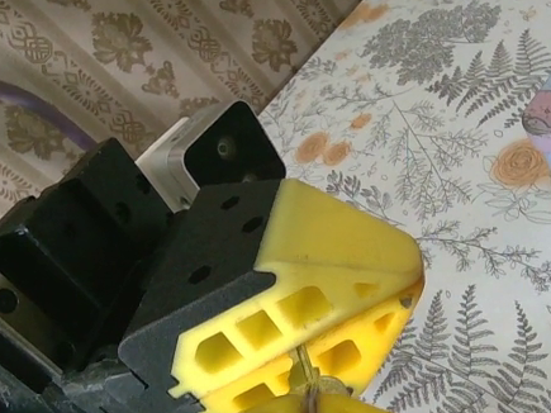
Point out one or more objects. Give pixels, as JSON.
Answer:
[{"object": "thin metal key", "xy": [308, 390]}]

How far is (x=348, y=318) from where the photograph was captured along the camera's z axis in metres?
0.112

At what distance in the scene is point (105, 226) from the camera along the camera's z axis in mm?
142

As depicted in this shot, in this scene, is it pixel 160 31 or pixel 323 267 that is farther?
pixel 160 31

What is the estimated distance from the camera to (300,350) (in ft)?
0.372

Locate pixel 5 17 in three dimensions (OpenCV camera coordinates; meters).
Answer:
(-0.282, -0.198, 0.541)

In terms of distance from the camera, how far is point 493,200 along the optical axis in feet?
1.008

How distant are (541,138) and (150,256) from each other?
183 millimetres

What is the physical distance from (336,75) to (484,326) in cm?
35.6

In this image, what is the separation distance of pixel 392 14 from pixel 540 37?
0.209 meters

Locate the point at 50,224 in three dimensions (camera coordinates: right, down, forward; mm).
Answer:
(-57, 5, 127)

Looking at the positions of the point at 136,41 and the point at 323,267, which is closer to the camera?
the point at 323,267

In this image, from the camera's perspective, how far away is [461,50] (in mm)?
426

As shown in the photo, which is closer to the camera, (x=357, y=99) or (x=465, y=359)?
(x=465, y=359)

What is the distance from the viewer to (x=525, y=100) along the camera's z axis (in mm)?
343

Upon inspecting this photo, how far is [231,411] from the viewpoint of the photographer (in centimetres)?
11.8

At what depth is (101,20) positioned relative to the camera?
581 millimetres

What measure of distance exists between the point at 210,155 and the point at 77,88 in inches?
18.34
